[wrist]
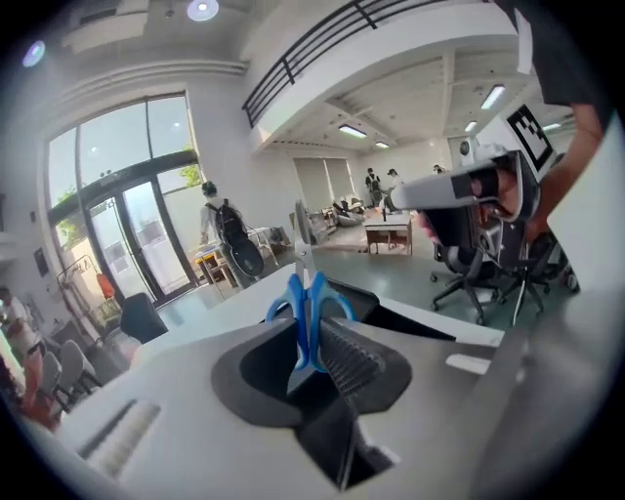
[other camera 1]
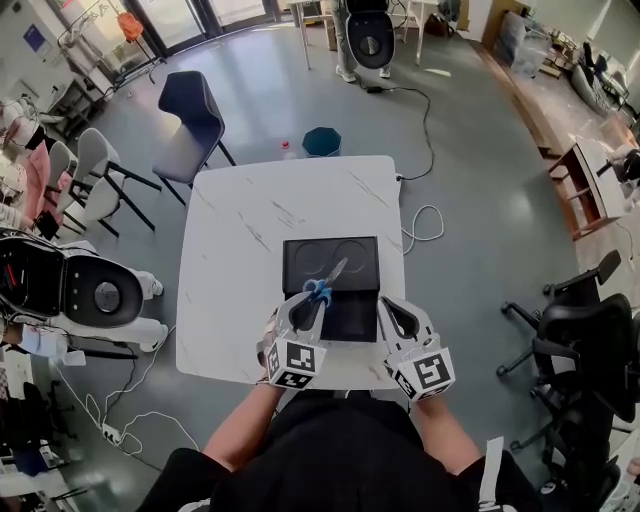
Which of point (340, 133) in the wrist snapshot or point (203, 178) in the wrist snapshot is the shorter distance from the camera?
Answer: Point (203, 178) in the wrist snapshot.
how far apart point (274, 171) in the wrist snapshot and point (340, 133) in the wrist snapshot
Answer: 209 centimeters.
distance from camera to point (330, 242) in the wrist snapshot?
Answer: 367 centimeters.
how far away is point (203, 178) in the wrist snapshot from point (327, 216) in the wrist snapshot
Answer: 363 centimeters.
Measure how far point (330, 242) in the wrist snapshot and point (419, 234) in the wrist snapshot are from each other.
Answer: 200 centimeters.
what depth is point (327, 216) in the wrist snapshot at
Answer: 481 centimeters.
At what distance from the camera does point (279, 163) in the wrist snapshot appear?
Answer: 341 centimeters.
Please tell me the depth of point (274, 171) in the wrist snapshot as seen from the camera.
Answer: 335 centimeters.
